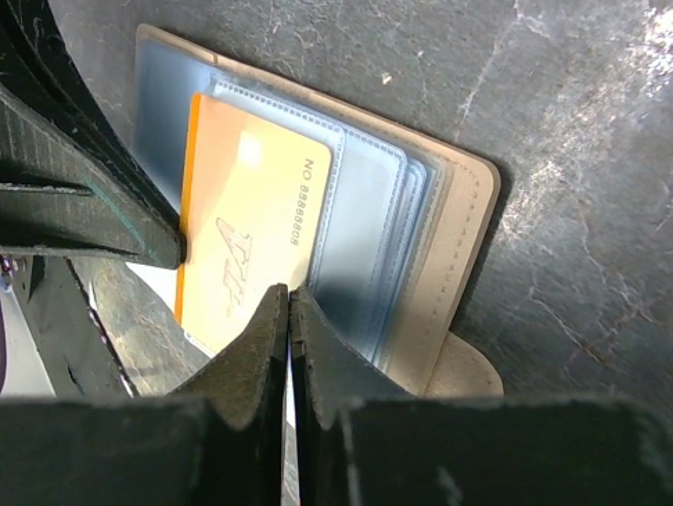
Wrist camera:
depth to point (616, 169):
9.8 centimetres.
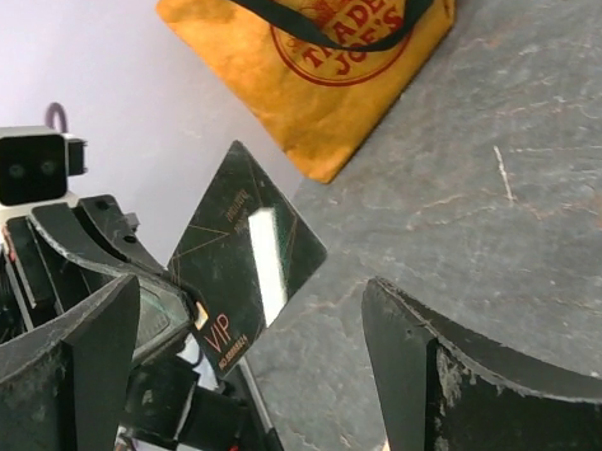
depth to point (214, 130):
74.4 centimetres.
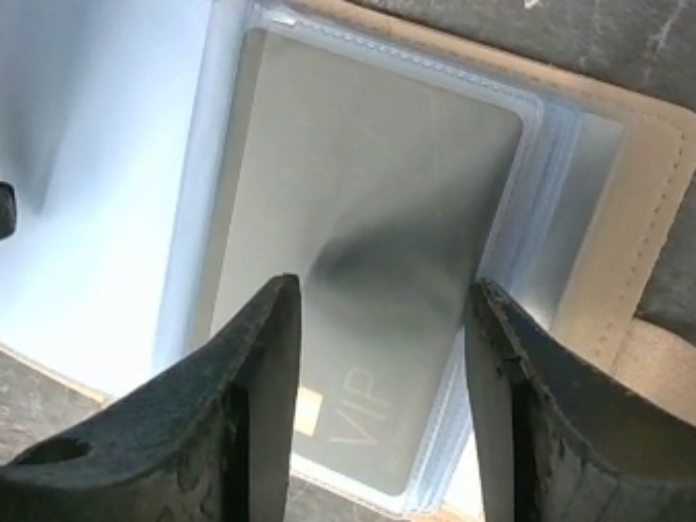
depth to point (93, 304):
18.7 centimetres.
